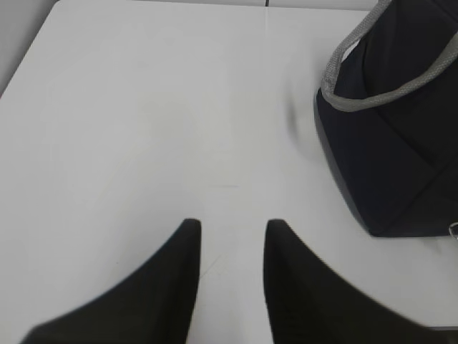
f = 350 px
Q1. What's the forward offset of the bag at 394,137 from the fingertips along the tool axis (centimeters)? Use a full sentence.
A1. Counting only the direction the gripper points, the bag at 394,137 is ahead of the jaw tips by 22.3 centimeters.

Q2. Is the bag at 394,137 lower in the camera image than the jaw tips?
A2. No.

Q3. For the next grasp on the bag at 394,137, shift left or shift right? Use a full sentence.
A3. Measured against the claw, the bag at 394,137 lies right.

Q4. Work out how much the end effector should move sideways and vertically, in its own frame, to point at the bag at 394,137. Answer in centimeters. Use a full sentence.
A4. Aligning the claw with the bag at 394,137 in the gripper's own frame takes 15.4 centimeters right and 2.8 centimeters down.

